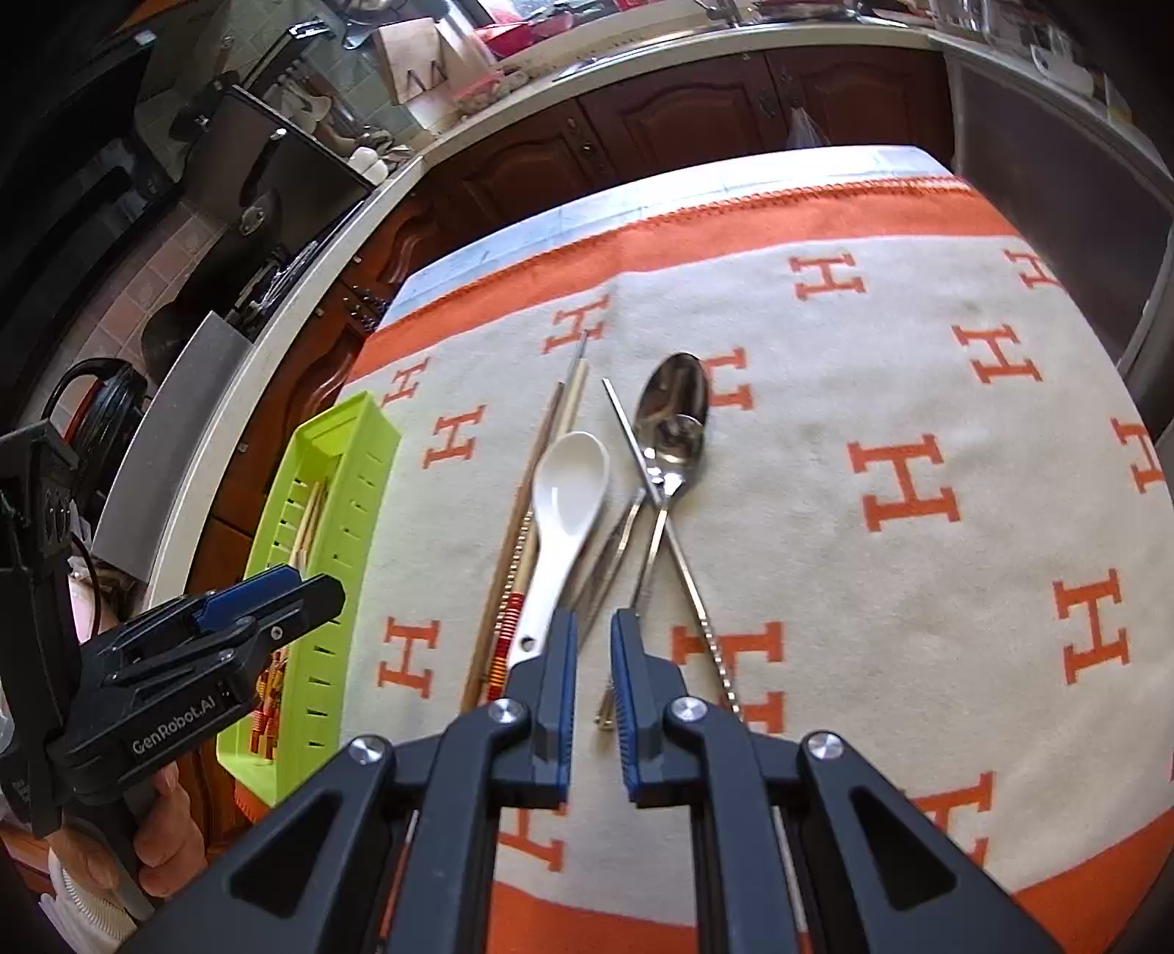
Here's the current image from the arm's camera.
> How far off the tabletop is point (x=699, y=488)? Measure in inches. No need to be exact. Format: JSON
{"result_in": 0}
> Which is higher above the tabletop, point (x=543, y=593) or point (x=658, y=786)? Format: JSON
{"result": "point (x=658, y=786)"}
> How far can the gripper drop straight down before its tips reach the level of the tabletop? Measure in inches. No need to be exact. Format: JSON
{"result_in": 2}
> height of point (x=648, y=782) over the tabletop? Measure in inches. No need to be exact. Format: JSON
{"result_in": 4}
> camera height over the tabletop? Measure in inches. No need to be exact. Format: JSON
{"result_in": 7}
